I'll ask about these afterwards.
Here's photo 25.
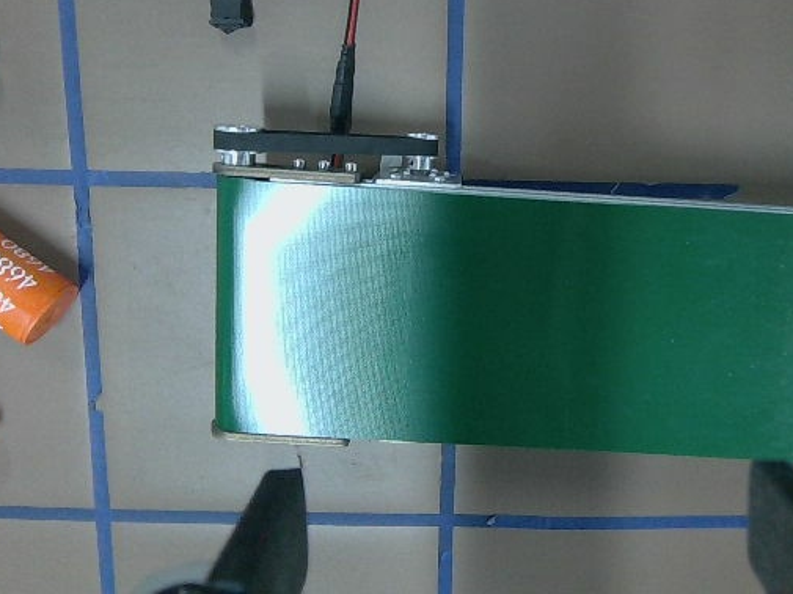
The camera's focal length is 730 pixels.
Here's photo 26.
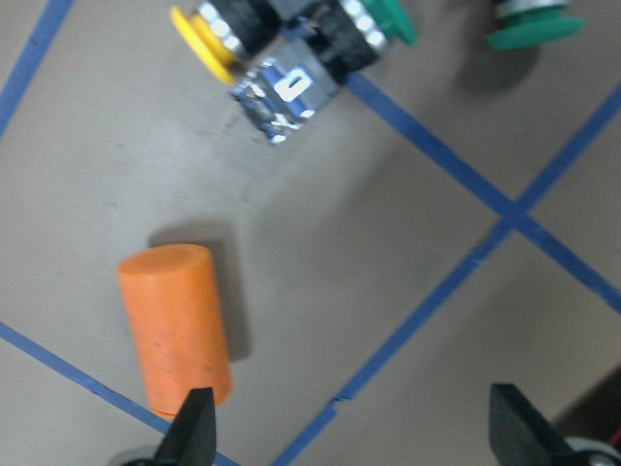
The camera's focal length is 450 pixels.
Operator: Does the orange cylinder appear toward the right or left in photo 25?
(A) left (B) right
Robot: (A)
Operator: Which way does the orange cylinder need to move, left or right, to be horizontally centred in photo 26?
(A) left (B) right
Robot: (B)
